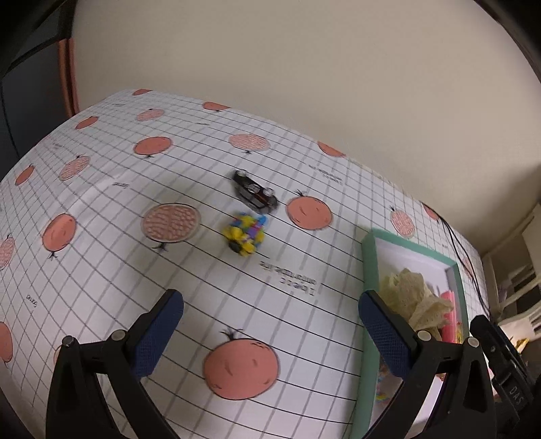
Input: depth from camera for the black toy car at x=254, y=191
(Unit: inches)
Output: Approx. 9.8 inches
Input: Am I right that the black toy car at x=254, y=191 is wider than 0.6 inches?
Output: Yes
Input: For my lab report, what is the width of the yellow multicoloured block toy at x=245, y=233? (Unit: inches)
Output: Approx. 1.7 inches
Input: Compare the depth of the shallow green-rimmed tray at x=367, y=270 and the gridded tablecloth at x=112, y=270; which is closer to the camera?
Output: The gridded tablecloth
